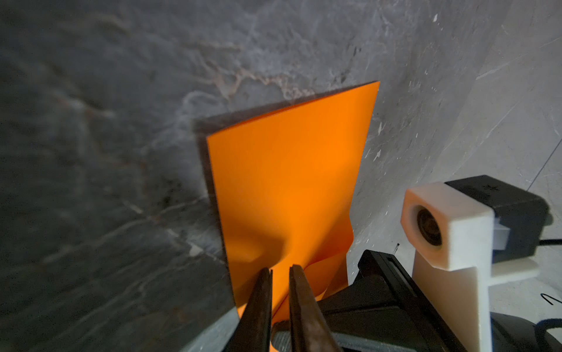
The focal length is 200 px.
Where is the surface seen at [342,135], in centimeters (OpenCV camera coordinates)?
(3.0, -1.4, 9.6)

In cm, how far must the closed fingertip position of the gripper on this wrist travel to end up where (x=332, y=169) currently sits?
5.7

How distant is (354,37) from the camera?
0.076 meters

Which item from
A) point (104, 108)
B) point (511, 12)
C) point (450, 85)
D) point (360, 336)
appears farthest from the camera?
point (511, 12)

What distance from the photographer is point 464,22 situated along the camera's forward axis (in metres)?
0.187

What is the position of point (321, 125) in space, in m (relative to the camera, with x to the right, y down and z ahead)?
(0.017, -0.016, 0.081)

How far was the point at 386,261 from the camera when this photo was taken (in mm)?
154

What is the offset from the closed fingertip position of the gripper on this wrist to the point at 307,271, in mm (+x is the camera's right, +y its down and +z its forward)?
(18, 13, 35)

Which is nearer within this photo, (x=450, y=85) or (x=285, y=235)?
(x=285, y=235)

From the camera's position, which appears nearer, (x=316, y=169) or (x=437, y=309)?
(x=316, y=169)

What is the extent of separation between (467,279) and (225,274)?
0.370ft

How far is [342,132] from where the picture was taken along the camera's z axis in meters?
0.094

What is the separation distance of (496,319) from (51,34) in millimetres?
247

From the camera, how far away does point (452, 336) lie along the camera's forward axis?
109 mm

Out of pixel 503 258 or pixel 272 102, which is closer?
pixel 272 102

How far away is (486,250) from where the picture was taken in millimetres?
83

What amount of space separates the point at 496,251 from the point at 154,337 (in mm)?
135

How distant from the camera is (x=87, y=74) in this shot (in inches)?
1.24

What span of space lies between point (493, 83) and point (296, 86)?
2.208ft

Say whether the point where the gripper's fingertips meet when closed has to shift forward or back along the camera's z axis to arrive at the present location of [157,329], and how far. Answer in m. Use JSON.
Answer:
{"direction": "back", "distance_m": 0.033}

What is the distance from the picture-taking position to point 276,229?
0.085m

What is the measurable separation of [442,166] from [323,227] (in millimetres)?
615

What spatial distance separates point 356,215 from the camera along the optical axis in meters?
0.169

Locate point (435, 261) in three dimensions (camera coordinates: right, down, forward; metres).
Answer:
(0.076, 0.043, 0.095)

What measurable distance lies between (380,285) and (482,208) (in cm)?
7.8

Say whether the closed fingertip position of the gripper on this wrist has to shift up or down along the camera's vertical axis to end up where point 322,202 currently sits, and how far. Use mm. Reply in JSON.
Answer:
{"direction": "up", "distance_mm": 32}

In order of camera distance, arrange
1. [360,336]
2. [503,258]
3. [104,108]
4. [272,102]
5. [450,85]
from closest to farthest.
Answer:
[104,108] < [272,102] < [503,258] < [360,336] < [450,85]
